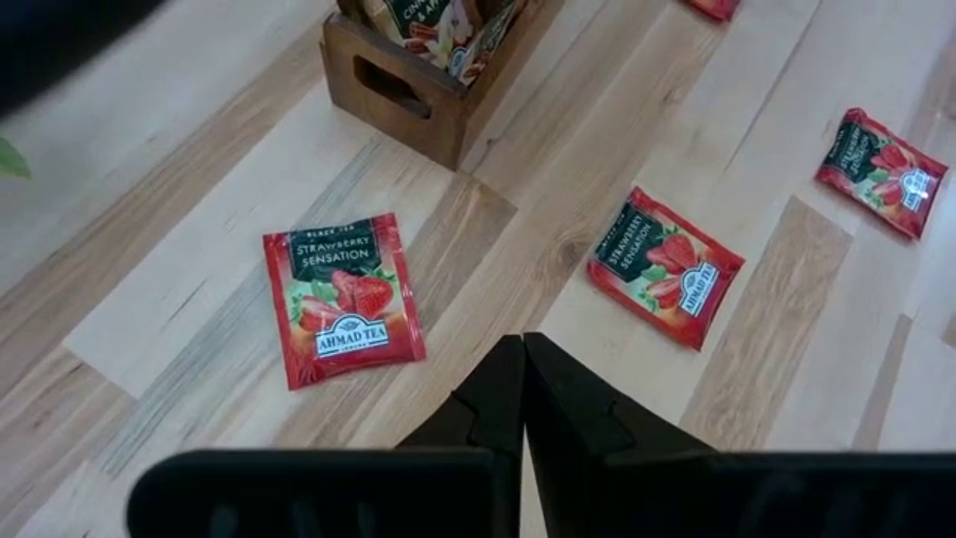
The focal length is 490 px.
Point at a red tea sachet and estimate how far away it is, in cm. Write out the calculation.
Location: (347, 314)
Edges: (331, 228), (357, 367)
Size in the image = sqrt((357 - 331)**2 + (367 - 228)**2) = 141 px
True size ~ 7.0 cm
Depth = focal length * true size / size in the image = 490 * 7.0 / 141 = 24.3 cm
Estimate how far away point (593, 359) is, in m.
0.250
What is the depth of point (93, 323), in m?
0.217
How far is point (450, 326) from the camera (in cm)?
24.2
